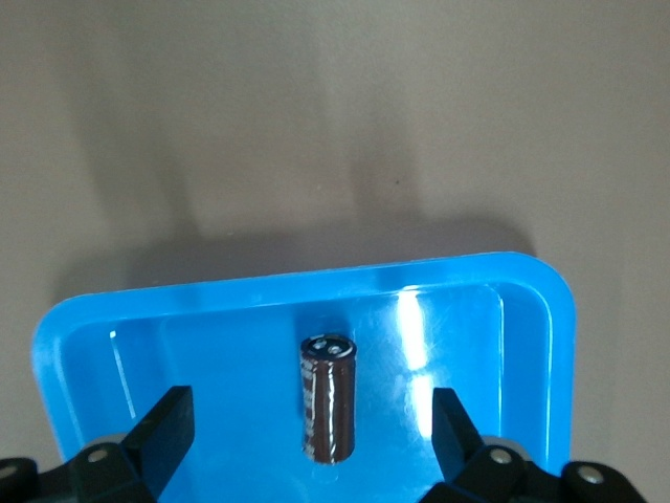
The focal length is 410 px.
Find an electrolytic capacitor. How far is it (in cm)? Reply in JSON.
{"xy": [329, 398], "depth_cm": 20.1}
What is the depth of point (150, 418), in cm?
12.4
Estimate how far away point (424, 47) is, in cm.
18.8
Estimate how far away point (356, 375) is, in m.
0.23
